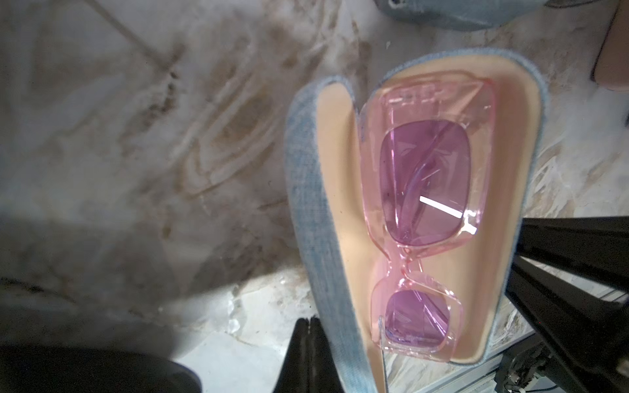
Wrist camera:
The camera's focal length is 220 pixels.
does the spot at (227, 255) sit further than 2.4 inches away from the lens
yes
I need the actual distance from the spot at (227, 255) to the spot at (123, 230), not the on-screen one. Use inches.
around 1.6 inches
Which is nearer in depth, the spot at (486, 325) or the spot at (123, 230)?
the spot at (123, 230)
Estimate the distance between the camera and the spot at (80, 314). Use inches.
around 3.5 inches
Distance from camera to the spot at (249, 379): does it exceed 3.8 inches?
yes
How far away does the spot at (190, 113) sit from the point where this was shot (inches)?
around 3.2 inches
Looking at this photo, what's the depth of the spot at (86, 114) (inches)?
around 2.8 inches
